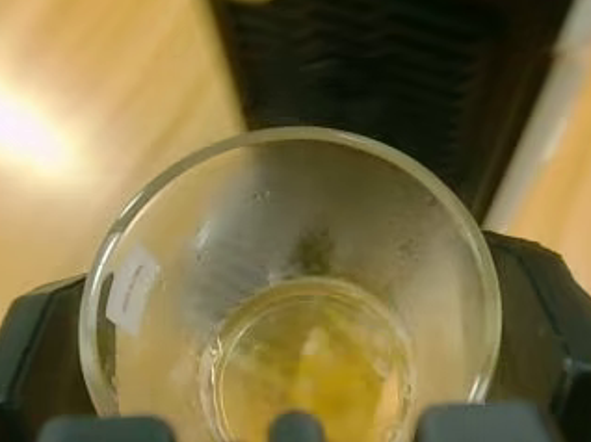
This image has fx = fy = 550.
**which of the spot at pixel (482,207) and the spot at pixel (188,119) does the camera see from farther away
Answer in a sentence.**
Out of the spot at pixel (482,207) and the spot at pixel (188,119), the one further from the camera is the spot at pixel (188,119).

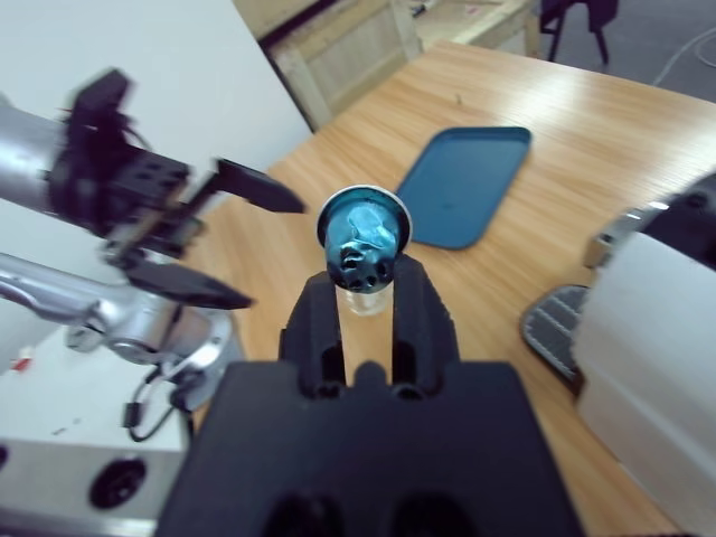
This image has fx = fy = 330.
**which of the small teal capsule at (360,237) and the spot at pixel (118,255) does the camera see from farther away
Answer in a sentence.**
Out of the small teal capsule at (360,237) and the spot at pixel (118,255), the one further from the camera is the spot at pixel (118,255).

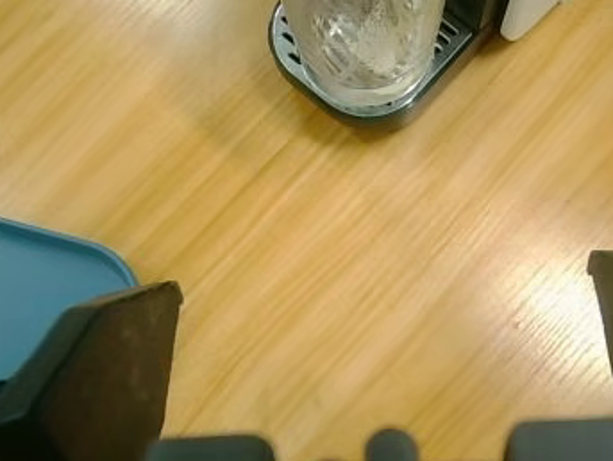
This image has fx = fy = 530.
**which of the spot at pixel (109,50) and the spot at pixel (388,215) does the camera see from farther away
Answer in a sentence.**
Out of the spot at pixel (109,50) and the spot at pixel (388,215), the one further from the camera is the spot at pixel (109,50).

